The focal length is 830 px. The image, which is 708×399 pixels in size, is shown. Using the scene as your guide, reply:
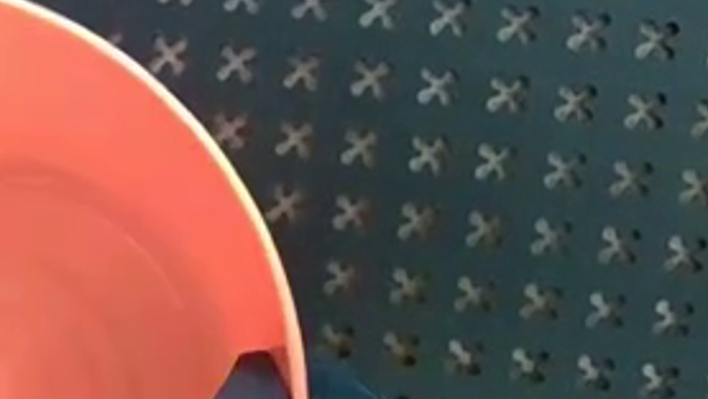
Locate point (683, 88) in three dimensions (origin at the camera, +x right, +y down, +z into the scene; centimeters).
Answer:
(5.2, -1.8, 14.4)

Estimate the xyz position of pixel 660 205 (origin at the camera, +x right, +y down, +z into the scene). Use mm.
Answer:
(50, 1, 147)

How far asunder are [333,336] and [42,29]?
76mm

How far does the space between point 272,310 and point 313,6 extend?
6.3 cm

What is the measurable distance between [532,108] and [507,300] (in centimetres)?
3.3

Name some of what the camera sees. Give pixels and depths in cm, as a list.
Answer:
- black perforated tray [640, 136]: 14.5 cm

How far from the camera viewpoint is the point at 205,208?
0.10 metres

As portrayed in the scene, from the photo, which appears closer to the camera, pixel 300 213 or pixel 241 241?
pixel 241 241

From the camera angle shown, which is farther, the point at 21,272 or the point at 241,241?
the point at 21,272

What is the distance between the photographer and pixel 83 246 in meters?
0.13

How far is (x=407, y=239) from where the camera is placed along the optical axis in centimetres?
14.6

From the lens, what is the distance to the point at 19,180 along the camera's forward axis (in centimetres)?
12.8

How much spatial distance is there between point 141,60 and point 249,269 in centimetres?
5.6

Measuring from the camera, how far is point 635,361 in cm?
15.0

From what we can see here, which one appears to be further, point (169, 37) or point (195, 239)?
point (169, 37)

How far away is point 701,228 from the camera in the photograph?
0.484 feet

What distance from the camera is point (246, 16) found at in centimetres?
13.8

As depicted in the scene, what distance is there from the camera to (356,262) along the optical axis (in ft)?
0.48
